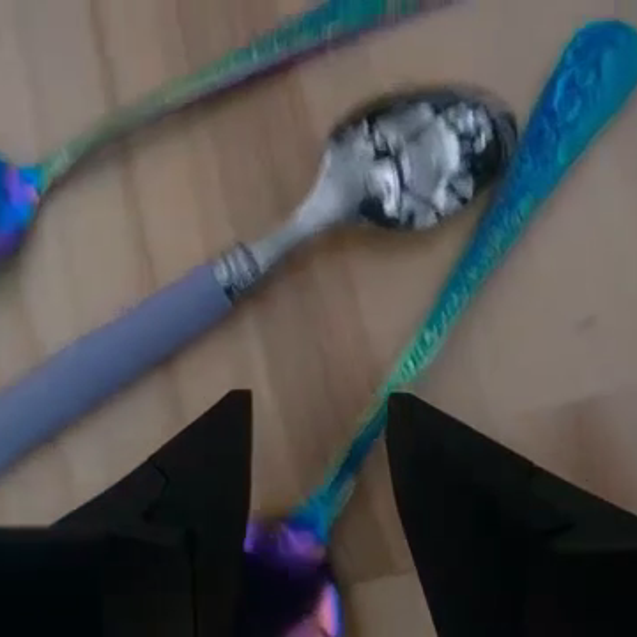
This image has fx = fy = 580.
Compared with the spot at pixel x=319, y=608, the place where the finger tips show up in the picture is higher.
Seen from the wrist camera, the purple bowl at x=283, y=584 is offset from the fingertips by 0.009 m to the left.
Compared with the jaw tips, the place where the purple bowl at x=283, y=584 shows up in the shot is lower.
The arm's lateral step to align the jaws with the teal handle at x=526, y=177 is 0.048 m to the right.
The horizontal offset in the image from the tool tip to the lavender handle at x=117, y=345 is 0.048 m to the left.
